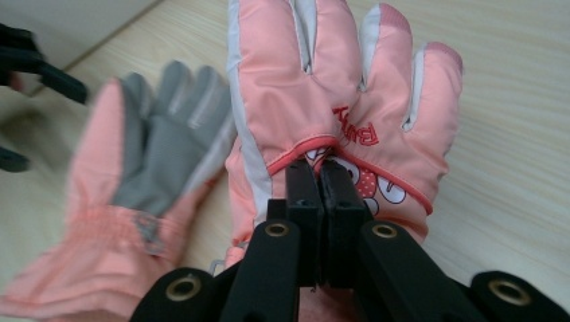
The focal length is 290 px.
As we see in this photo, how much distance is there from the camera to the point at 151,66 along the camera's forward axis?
317mm

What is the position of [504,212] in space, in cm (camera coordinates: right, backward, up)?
(13.1, -17.3, -3.1)

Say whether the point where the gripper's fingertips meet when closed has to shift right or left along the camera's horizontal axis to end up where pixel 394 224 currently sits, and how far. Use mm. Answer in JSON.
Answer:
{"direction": "right", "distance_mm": 19}

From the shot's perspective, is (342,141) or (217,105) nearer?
(342,141)

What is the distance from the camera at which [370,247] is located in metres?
0.063

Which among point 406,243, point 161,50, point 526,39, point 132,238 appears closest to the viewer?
point 406,243

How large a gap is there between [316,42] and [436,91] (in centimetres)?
5.7

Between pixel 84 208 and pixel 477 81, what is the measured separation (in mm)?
295

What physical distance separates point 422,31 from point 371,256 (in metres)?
0.265

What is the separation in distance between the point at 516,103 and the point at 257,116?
8.06 inches

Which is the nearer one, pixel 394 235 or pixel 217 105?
pixel 394 235

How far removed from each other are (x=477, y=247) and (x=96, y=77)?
1.287ft

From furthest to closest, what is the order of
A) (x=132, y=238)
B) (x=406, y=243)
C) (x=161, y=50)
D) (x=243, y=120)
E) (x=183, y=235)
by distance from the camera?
(x=161, y=50) → (x=183, y=235) → (x=132, y=238) → (x=243, y=120) → (x=406, y=243)

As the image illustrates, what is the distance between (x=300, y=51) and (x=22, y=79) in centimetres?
29.0

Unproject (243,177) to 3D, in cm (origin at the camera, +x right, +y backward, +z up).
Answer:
(-1.8, -12.7, -0.7)

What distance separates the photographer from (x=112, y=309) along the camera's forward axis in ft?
0.459

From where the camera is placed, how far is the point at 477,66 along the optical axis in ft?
0.758

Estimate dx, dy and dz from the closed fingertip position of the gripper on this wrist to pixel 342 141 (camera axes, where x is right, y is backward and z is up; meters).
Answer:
(0.014, -0.004, 0.014)

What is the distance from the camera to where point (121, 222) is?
0.176 m

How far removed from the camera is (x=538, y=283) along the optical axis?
0.152 m

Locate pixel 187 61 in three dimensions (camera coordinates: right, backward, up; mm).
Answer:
(-103, -309, 106)

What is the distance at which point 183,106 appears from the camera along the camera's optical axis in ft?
0.775

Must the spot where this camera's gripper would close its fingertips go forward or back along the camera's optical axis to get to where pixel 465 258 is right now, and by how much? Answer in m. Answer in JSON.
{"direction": "forward", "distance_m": 0.053}

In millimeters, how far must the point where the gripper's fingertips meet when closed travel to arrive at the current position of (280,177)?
11

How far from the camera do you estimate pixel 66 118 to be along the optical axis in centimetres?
30.3

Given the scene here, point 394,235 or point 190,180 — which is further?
point 190,180

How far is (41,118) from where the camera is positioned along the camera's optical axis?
0.314 metres
